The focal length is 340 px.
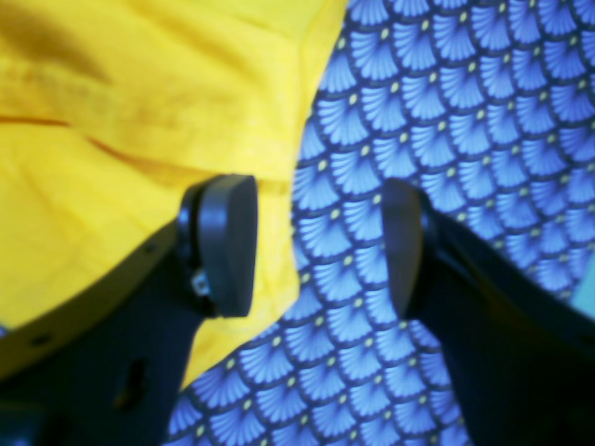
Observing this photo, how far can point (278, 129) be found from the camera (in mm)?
171

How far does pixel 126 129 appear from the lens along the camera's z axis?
6.05 inches

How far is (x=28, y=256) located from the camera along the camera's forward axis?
0.150 meters

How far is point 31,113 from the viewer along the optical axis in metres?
0.144

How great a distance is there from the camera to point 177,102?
0.157 metres

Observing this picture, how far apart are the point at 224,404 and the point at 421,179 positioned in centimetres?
17.3

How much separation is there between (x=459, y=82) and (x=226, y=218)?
18.4 cm

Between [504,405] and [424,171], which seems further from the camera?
[424,171]

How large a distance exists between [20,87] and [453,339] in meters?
0.181

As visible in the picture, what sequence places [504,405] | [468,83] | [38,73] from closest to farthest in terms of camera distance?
1. [504,405]
2. [38,73]
3. [468,83]

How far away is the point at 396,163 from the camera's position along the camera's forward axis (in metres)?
0.198

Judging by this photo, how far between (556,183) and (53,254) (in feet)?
0.959

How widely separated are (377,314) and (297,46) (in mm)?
161

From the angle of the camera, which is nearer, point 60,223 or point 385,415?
point 60,223

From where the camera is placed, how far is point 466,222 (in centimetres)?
21.4

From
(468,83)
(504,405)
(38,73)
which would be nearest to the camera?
(504,405)

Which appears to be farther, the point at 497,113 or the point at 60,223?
the point at 497,113

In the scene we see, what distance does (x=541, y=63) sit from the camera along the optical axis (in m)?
0.210

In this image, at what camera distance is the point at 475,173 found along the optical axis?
210 millimetres

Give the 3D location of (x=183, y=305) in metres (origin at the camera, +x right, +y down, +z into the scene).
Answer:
(-0.029, 0.021, 0.090)

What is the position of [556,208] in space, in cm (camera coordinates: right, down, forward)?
(18.0, -1.0, 22.3)

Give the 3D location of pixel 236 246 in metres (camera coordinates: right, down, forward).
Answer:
(-0.016, 0.006, 0.094)

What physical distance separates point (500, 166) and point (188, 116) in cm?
19.0
